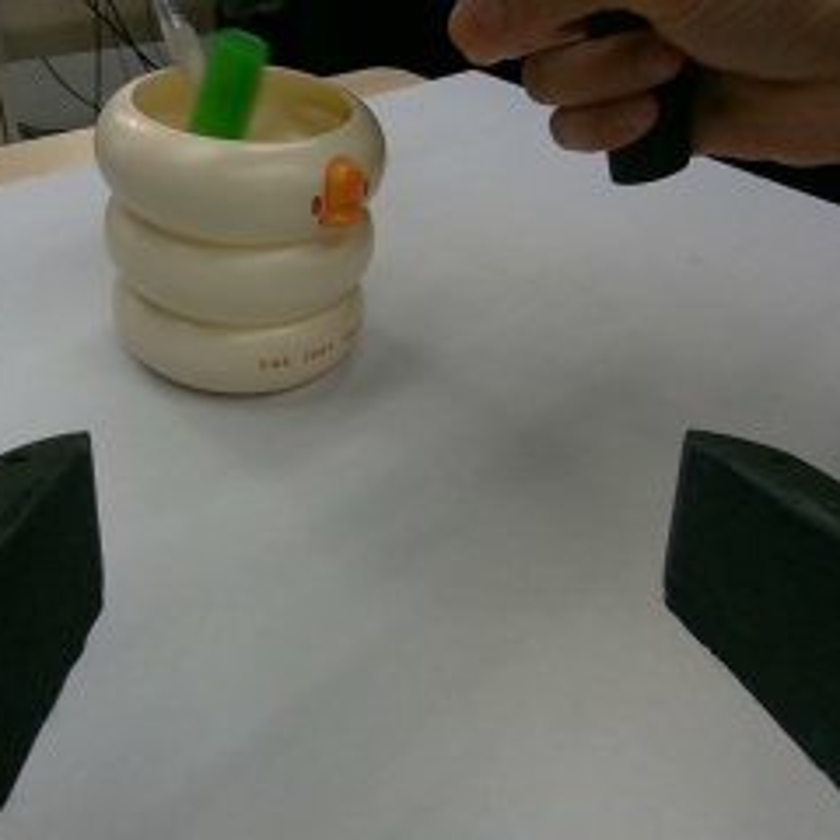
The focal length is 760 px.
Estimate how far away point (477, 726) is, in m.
0.205
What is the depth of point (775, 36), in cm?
20.1
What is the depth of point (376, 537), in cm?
25.3
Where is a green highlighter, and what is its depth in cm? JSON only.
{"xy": [236, 50], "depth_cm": 25.8}
